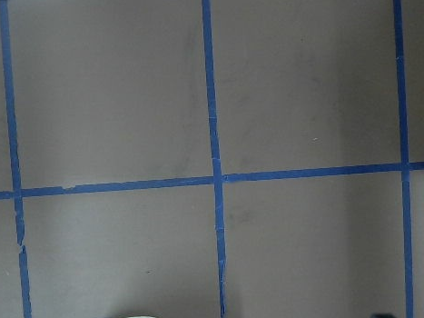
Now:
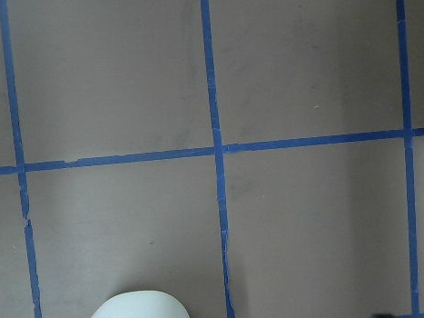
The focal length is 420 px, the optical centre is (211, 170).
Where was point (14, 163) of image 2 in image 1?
[10, 189]
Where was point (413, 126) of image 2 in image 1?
[410, 160]
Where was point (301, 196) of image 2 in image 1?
[299, 227]
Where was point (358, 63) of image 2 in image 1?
[357, 97]
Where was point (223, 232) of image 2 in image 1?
[221, 261]
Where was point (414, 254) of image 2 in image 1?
[410, 287]
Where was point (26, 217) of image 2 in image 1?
[21, 243]
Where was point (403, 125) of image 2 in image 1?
[401, 159]
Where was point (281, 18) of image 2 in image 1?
[283, 51]
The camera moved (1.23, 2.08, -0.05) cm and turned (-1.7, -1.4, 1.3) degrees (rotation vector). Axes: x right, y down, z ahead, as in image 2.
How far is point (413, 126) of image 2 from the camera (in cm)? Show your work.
In image 1: (410, 160)
Lens distortion: small
With the camera's turn undone = (410, 160) rotated by (1.7, 1.4, -1.3) degrees = (423, 143)
Parallax in y = 143 - 126 = 17 px
Pixels from centre = 143 - 170 = -27 px
Depth = (focal length * move down - pixels from centre * move ahead) / parallax = (420 * 2.08 - (-27) * (-0.05)) / 17 = (873.6 - 1.35) / 17 = 872.25 / 17 = 51.3 cm
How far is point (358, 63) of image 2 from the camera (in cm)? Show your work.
In image 1: (357, 97)
Lens distortion: small
With the camera's turn undone = (357, 97) rotated by (1.7, 1.4, -1.3) degrees = (368, 80)
Parallax in y = 80 - 63 = 17 px
Pixels from centre = 80 - 170 = -90 px
Depth = (focal length * move down - pixels from centre * move ahead) / parallax = (420 * 2.08 - (-90) * (-0.05)) / 17 = (873.6 - 4.5) / 17 = 869.1 / 17 = 51.1 cm
